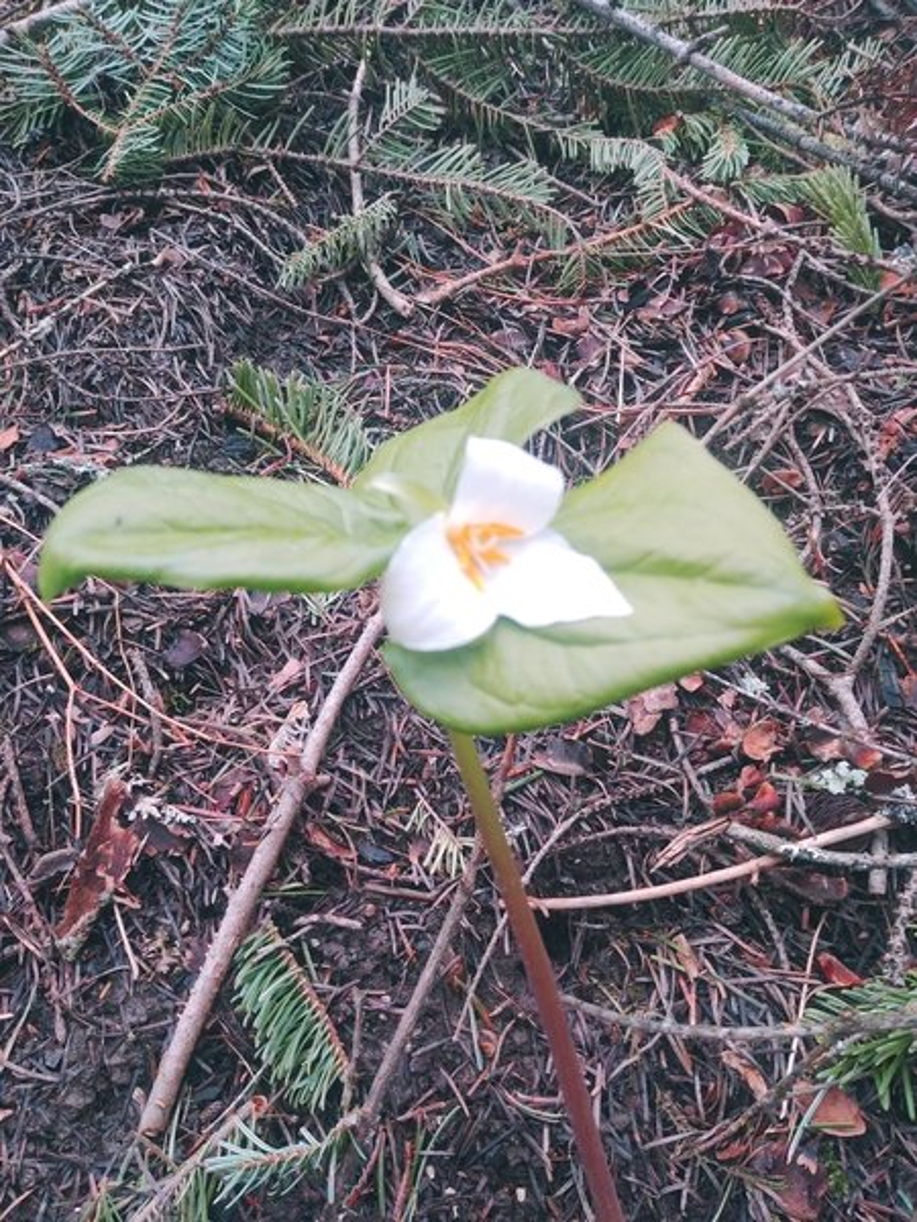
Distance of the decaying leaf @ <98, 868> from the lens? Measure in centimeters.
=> About 45.6 centimeters
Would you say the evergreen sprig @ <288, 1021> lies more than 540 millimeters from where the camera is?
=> No
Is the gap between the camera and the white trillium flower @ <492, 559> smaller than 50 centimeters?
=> Yes
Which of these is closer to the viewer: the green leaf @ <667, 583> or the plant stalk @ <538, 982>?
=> The green leaf
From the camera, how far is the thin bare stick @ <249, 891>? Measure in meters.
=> About 0.448 meters
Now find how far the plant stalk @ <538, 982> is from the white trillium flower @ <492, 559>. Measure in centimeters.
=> About 10.8 centimeters
